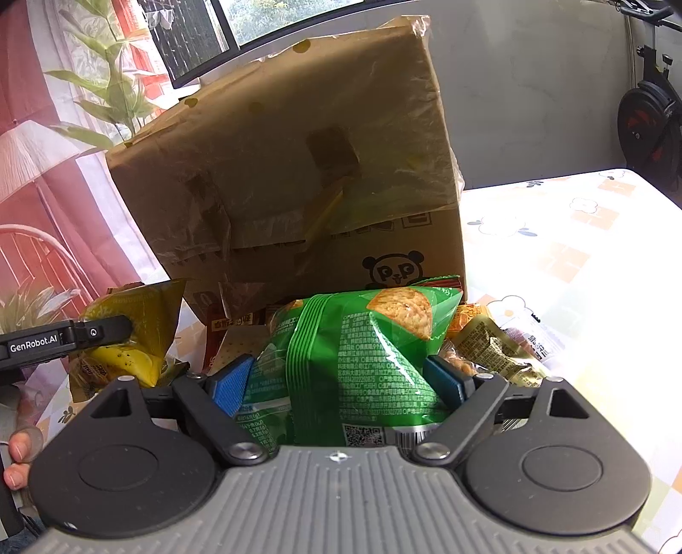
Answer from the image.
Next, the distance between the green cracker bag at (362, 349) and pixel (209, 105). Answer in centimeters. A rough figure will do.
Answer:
18 centimeters
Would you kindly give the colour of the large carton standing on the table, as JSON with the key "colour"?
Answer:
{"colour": "brown"}
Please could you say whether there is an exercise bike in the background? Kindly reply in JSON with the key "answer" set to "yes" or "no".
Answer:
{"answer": "yes"}
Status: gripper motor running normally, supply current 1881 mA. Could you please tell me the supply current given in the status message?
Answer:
1881 mA
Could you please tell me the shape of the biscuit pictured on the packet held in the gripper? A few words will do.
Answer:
Round
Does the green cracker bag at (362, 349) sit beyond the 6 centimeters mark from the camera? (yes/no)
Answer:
Yes
